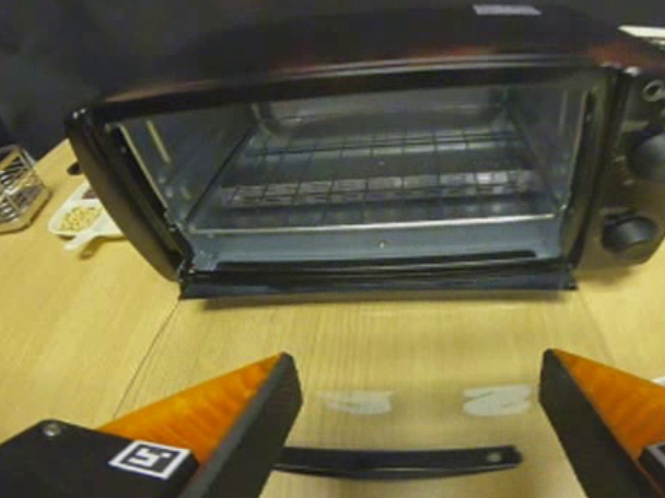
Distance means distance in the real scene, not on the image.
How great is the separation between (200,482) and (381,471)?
0.622 feet

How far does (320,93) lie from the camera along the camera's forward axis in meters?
0.228

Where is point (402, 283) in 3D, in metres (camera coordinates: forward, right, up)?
(0.331, 0.048, -0.028)

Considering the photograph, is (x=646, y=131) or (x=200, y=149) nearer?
(x=646, y=131)

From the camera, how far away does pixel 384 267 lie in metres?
0.340

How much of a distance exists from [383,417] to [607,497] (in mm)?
201

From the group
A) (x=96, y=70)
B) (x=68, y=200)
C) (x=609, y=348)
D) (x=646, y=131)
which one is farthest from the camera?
(x=96, y=70)

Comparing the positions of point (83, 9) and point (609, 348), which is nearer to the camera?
point (609, 348)

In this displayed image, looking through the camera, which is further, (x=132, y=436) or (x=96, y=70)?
(x=96, y=70)

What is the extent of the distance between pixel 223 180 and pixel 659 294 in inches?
15.36

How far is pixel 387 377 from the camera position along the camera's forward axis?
298 mm

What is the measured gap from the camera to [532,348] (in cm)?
29.1

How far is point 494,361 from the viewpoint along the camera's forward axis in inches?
11.40

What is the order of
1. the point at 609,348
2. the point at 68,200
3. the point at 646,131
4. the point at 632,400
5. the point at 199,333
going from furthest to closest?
the point at 68,200
the point at 199,333
the point at 609,348
the point at 646,131
the point at 632,400

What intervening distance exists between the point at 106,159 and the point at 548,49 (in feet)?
0.935

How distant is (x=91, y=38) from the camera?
750 millimetres

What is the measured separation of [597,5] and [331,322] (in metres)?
0.639

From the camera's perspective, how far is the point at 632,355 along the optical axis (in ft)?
0.862

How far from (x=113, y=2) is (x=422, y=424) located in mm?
879

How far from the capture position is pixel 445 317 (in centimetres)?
33.0

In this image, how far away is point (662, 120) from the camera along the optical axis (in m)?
0.195

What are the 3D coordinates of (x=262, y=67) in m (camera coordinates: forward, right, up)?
(0.243, -0.042, 0.113)

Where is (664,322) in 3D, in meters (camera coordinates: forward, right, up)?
(0.275, 0.231, -0.068)
